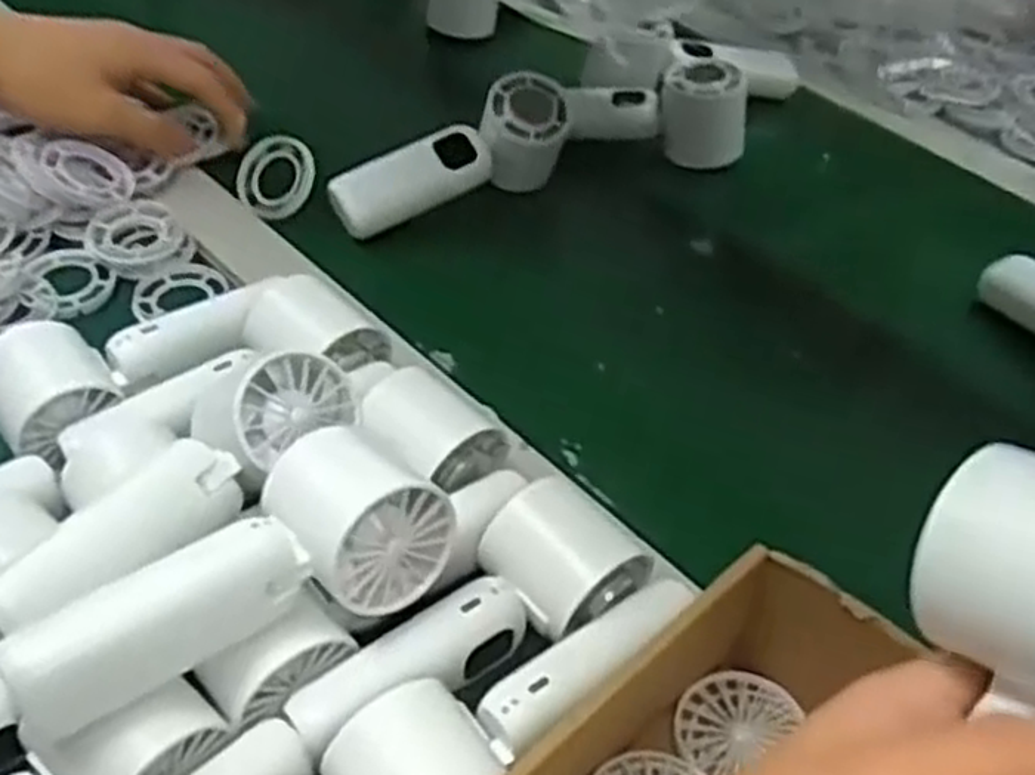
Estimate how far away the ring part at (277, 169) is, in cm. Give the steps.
Opposite edges: (276, 133), (276, 221)
Real size: about 5.4 cm
Size in the image = 221 - 133 = 88 px
Focal length: about 1050 px
Depth = focal length * real size / size in the image = 1050 * 5.4 / 88 = 64.4 cm
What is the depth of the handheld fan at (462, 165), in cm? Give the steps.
Opposite edges: (349, 235), (568, 104)
Real size: about 15.7 cm
Size in the image = sqrt((568 - 349)^2 + (235 - 104)^2) = 255 px
Depth = focal length * real size / size in the image = 1050 * 15.7 / 255 = 64.6 cm
